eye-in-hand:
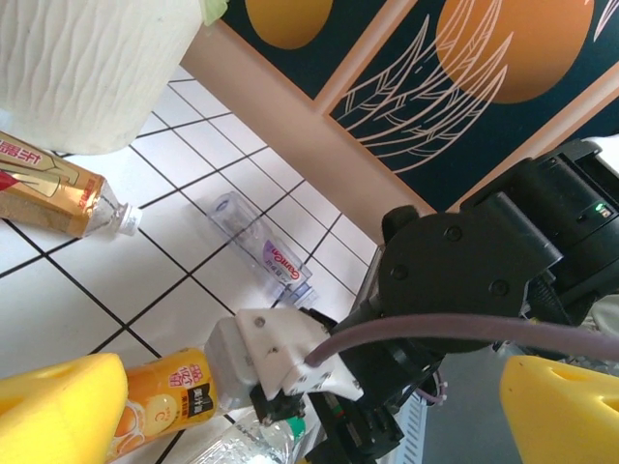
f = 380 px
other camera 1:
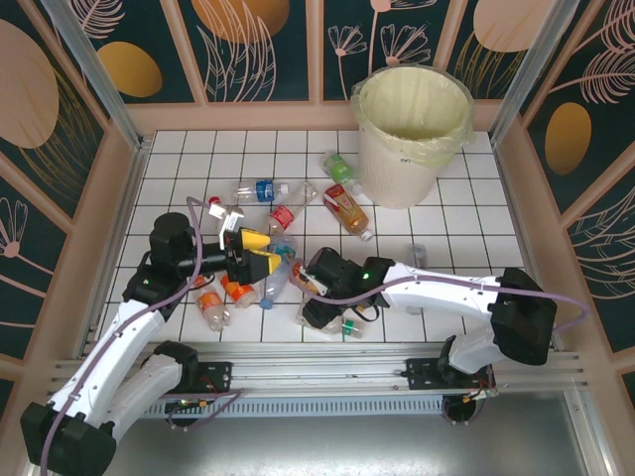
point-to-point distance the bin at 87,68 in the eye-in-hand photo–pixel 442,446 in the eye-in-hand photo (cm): 61.6
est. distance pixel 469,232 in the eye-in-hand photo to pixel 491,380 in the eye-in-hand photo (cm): 66.4
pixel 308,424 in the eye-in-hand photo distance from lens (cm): 39.7
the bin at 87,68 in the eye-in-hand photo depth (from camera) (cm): 37.3
